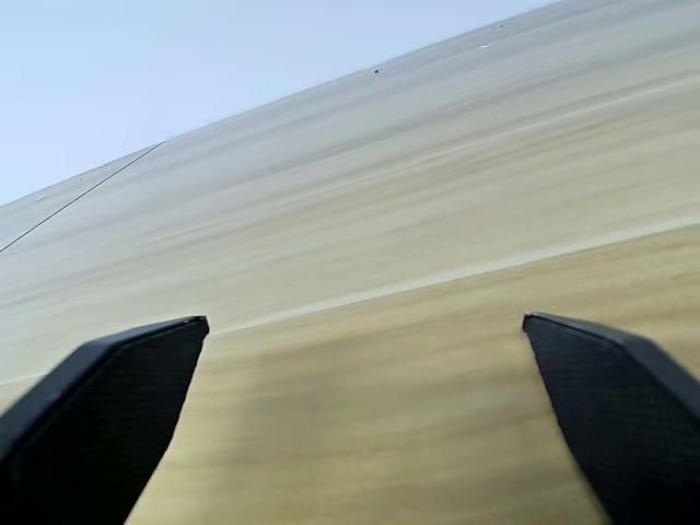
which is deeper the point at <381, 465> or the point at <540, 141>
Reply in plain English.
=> As for the point at <381, 465> and the point at <540, 141>, the farther away is the point at <540, 141>.
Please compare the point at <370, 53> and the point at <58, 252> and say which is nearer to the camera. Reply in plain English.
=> Looking at the point at <370, 53> and the point at <58, 252>, the camera sits closer to the point at <58, 252>.
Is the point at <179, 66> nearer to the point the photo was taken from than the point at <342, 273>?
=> No
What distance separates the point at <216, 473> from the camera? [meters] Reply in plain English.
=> The point at <216, 473> is at a depth of 0.101m.
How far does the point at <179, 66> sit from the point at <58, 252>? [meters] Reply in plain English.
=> The point at <58, 252> and the point at <179, 66> sit about 0.340m from each other.
